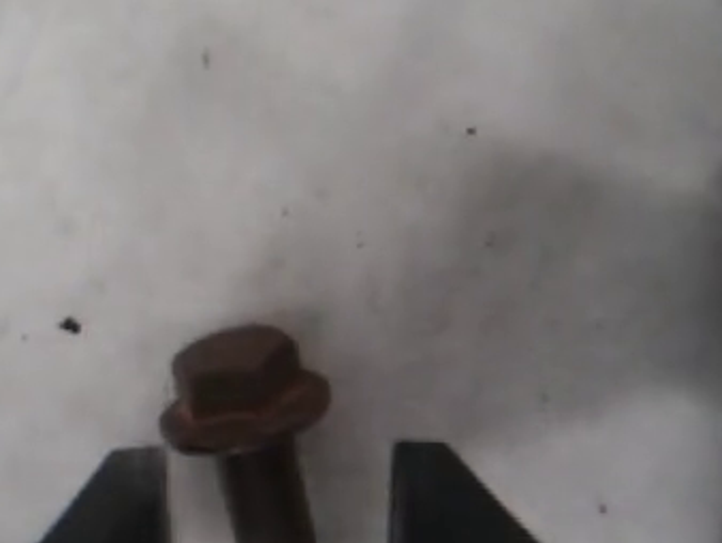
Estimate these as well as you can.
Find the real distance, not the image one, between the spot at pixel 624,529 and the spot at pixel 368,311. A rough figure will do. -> 4 cm
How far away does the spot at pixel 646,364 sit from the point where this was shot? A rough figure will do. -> 14 cm
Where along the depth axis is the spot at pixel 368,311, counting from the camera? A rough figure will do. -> 14 cm
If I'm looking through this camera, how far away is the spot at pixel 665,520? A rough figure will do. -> 14 cm
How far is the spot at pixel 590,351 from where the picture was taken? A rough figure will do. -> 14 cm
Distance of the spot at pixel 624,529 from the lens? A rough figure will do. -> 14 cm
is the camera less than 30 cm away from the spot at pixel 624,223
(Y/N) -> Y
